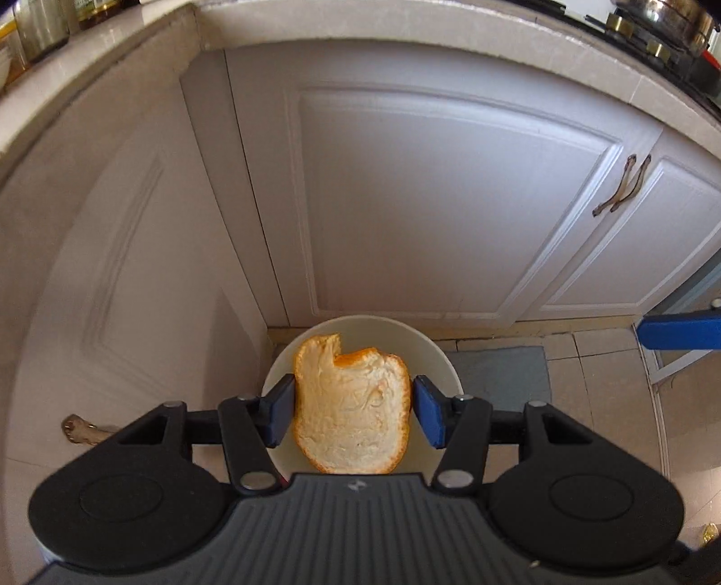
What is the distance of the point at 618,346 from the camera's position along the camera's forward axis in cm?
94.6

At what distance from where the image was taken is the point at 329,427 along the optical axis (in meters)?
0.128

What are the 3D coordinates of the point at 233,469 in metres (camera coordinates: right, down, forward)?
(-0.027, 0.036, 0.063)

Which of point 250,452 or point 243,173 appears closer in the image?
point 250,452

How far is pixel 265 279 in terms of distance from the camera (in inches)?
25.21

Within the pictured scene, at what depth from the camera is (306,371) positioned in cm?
13.8

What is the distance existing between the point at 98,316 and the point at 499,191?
491 mm

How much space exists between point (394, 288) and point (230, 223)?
34.1cm

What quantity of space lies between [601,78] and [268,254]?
557 millimetres

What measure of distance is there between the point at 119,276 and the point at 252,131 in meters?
0.234

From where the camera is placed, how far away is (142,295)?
25.3 cm

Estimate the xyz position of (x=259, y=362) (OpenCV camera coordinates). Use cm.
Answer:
(-21.3, 13.0, 70.8)

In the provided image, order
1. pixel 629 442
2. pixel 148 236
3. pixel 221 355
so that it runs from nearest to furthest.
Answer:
1. pixel 148 236
2. pixel 221 355
3. pixel 629 442

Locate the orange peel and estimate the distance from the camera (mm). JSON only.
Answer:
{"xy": [352, 405], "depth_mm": 130}

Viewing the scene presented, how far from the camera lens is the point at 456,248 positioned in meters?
0.558

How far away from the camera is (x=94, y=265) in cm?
18.4

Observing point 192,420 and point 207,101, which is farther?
point 207,101

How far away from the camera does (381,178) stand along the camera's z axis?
1.390ft
